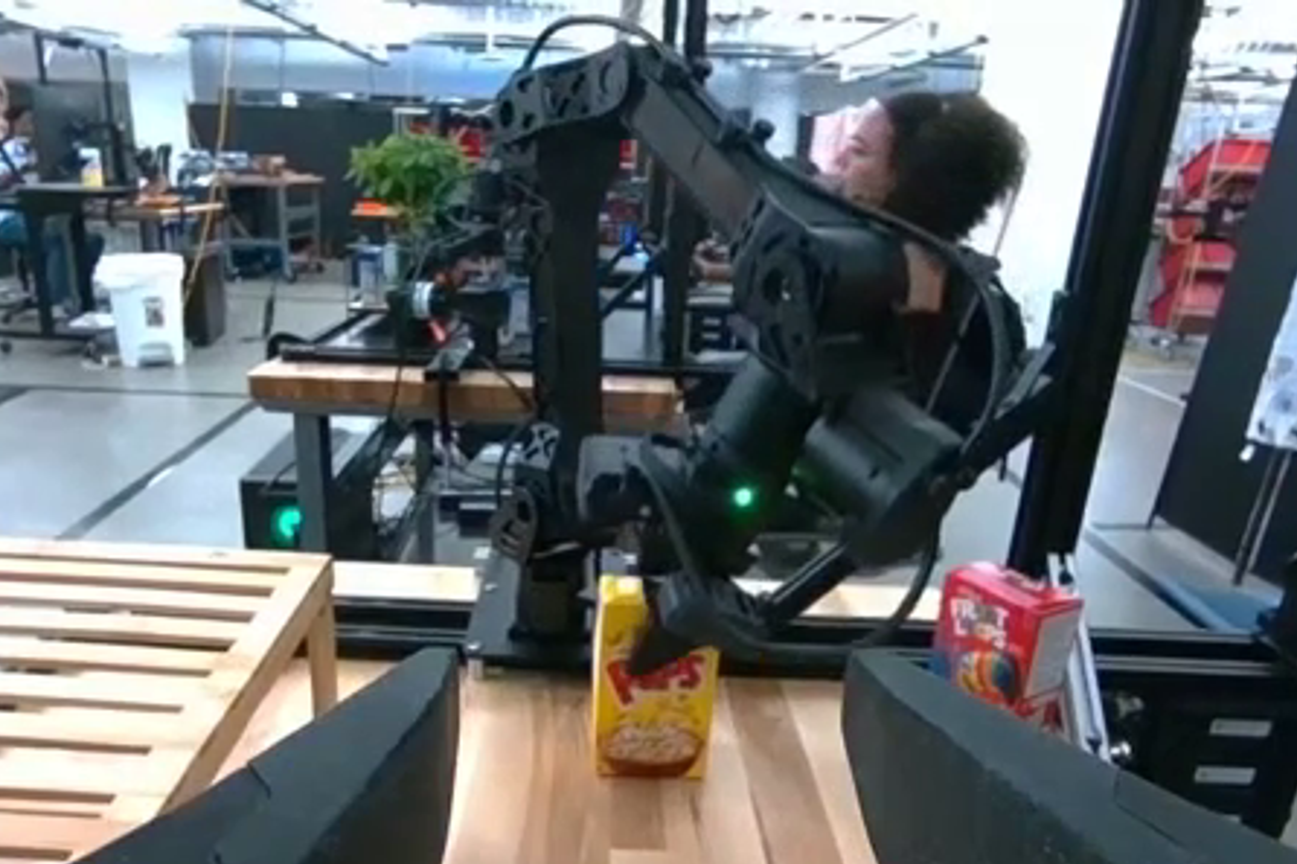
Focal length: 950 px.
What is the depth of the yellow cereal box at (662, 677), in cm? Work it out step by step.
True size ≈ 7.5 cm
Opposite edges: (594, 677), (716, 677)
Apparent size = 716 - 594 = 122 px
Distance = focal length × true size / apparent size = 950 × 7.5 / 122 = 58.4 cm
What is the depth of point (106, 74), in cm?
465.1
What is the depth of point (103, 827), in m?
0.282
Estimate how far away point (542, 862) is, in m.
0.524
